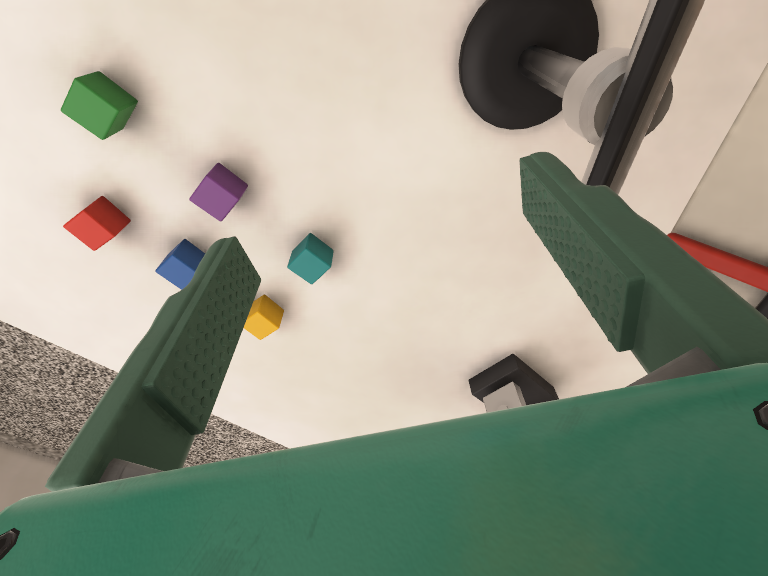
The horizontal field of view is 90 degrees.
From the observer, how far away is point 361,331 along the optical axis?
0.510 metres

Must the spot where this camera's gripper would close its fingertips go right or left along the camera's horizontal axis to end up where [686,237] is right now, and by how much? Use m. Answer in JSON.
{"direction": "right", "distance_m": 0.125}

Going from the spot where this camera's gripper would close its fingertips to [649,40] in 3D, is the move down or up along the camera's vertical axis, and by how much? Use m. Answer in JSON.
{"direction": "up", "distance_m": 0.066}

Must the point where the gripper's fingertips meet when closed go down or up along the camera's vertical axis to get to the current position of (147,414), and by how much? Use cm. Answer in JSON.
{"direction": "down", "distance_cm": 5.3}

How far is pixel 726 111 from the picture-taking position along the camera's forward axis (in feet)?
1.148

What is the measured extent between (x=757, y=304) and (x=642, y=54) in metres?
0.105

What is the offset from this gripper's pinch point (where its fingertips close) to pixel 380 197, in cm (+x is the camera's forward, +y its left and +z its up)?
(25.0, 0.1, 6.9)

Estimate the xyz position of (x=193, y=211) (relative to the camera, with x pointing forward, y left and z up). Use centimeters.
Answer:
(40.0, 19.7, 7.9)

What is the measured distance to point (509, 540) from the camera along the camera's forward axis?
3.7 centimetres

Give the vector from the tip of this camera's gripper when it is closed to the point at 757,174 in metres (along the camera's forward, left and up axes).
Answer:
(-0.009, -0.133, 0.016)

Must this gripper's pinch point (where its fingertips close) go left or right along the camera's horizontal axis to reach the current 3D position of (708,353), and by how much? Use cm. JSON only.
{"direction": "right", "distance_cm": 5.4}

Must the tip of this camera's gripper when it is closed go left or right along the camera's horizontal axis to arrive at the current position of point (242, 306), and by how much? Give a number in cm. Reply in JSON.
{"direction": "left", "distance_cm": 4.8}

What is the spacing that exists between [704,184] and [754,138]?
0.064ft

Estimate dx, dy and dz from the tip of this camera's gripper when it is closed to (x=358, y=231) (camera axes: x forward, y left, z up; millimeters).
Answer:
(274, 25, 38)

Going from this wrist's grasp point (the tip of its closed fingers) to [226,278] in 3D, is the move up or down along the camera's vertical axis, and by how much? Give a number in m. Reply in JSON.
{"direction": "down", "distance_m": 0.020}

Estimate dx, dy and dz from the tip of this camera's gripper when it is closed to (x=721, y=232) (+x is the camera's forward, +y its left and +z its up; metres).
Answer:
(0.005, -0.133, -0.002)

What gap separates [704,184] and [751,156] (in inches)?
0.61

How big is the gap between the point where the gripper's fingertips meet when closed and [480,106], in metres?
0.242

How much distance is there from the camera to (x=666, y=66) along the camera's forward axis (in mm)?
167

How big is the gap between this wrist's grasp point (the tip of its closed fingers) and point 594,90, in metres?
0.132
